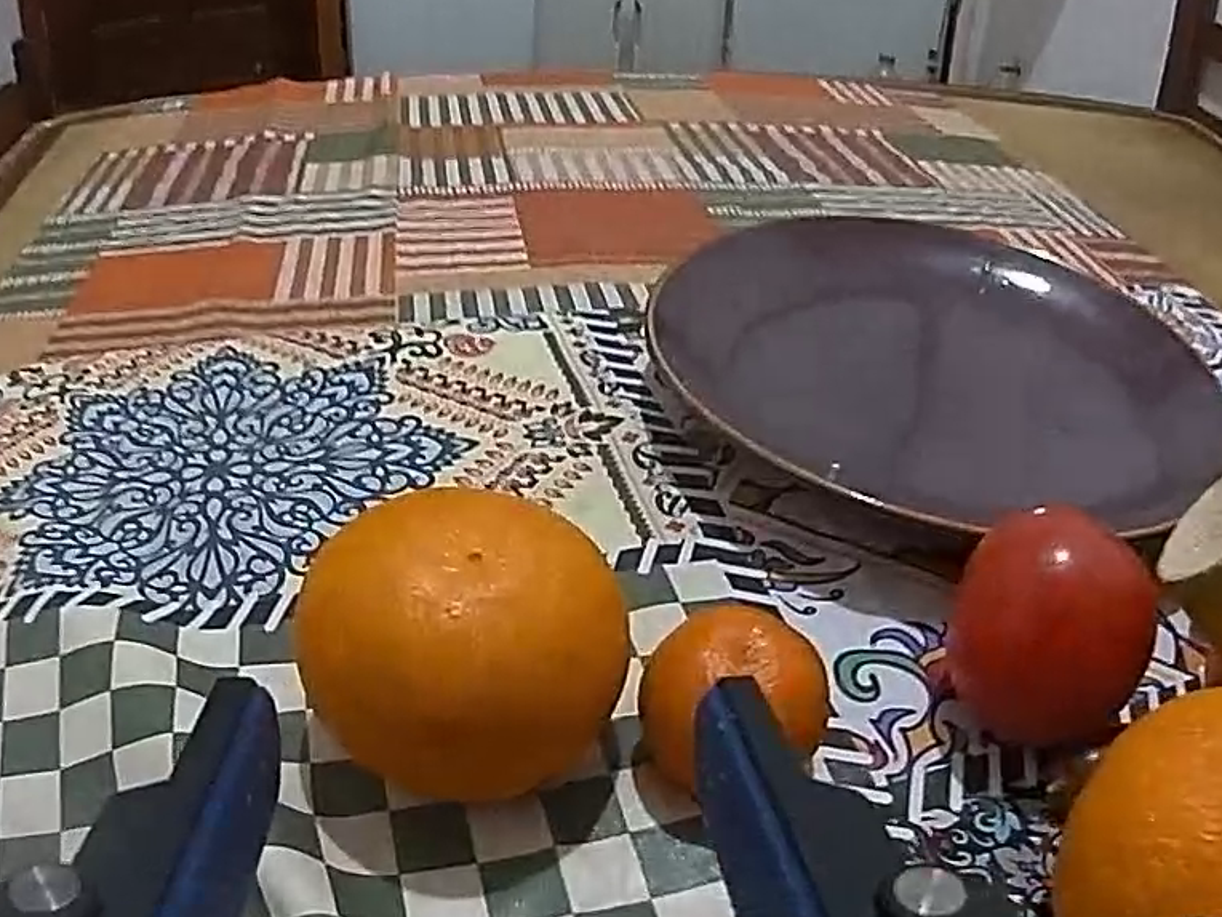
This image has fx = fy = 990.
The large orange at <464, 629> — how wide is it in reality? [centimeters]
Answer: about 6.0 cm
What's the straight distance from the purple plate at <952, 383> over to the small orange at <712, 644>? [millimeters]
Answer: about 168 mm
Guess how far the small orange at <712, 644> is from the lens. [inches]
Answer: about 7.0 in
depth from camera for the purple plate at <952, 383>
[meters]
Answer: about 0.294 m
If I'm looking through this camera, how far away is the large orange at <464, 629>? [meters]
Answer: about 0.164 m
